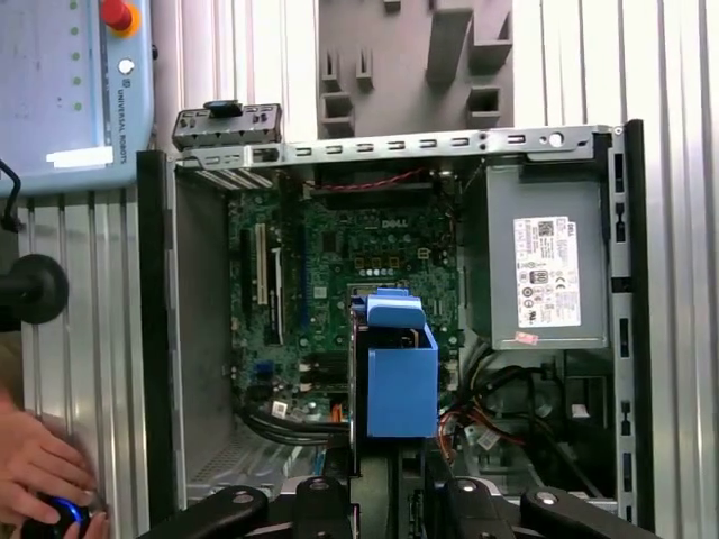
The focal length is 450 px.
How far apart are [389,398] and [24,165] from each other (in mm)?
561

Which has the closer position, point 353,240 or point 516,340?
point 516,340

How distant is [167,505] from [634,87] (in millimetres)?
577

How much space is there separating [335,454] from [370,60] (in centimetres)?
42.2

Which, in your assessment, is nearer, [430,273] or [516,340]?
[516,340]

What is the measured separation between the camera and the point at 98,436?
52.1 centimetres

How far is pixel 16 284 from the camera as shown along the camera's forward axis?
485 mm

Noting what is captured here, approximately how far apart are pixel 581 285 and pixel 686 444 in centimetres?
28.3

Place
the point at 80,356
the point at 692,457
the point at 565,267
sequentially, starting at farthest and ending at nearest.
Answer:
the point at 80,356 → the point at 692,457 → the point at 565,267

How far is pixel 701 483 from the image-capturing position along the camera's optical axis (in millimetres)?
450

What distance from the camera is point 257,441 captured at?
0.455 meters

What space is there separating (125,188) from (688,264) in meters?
0.619

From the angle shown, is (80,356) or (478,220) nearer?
(478,220)

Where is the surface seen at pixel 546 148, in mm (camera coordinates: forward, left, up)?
(298, -126, 85)

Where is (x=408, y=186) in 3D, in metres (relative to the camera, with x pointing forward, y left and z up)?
(0.323, -0.035, 0.064)

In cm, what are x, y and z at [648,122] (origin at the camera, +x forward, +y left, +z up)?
(45.3, -29.8, 15.7)

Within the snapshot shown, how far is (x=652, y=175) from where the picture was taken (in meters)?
0.453

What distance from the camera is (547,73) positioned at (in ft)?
1.524

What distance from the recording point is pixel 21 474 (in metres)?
0.476

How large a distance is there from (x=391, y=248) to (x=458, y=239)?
7.0 cm

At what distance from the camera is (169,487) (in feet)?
1.075

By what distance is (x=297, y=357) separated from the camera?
18.67 inches

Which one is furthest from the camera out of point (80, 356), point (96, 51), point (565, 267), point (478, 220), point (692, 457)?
point (80, 356)
